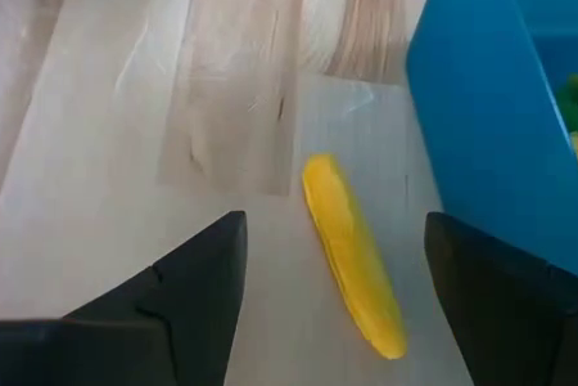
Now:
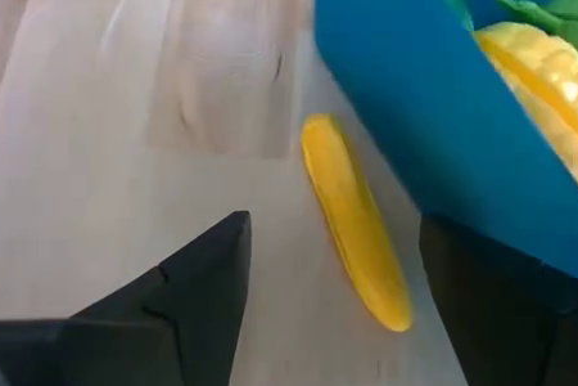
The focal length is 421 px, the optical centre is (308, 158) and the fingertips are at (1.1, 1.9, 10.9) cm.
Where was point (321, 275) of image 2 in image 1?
[319, 308]
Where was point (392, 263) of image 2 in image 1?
[388, 297]
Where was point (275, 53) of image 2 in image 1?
[277, 96]
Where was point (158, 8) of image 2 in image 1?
[169, 54]
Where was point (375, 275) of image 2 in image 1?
[372, 307]
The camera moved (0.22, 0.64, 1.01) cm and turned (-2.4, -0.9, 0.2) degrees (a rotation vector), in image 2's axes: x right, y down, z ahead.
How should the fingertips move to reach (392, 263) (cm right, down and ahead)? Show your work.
Same point in image 1: (388, 297)
Lens distortion: small, but the parallax is too slight for a reliable depth
Depth ≈ 11.5 cm
Right of the camera = (x − centre x) × depth ÷ focal length = (392 − 308) × 11.5 ÷ 421 = 2.3 cm
Down from the camera = (y − centre y) × depth ÷ focal length = (263 − 158) × 11.5 ÷ 421 = 2.9 cm
From the fingertips = (right, down, depth) − fingertips = (2.3, 2.9, 11.5) − (1.1, 1.9, 10.9) = (1.2, 1.0, 0.6) cm
Between the fingers? maybe
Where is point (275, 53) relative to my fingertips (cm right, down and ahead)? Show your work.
Same point in image 1: (277, 96)
Lens distortion: small
With the camera's turn undone = (277, 96) rotated by (2.4, 0.9, -0.2) degrees = (283, 78)
Parallax in y = 78 − 53 = 25 px
Pixels from centre = 78 − 158 = -80 px
Depth = (focal length × move down − pixels from centre × move ahead) ÷ parallax = (421 × 0.64 − (-80) × 1.01) ÷ 25 = (269.44 − (-80.8)) ÷ 25 = 350.24 ÷ 25 = 14.0 cm
Right of the camera = (x − centre x) × depth ÷ focal length = (275 − 308) × 14.0 ÷ 421 = -1.1 cm
Down from the camera = (y − centre y) × depth ÷ focal length = (53 − 158) × 14.0 ÷ 421 = -3.5 cm
From the fingertips = (right, down, depth) − fingertips = (-1.1, -3.5, 14.0) − (1.1, 1.9, 10.9) = (-2.2, -5.4, 3.1) cm
Between the fingers? no
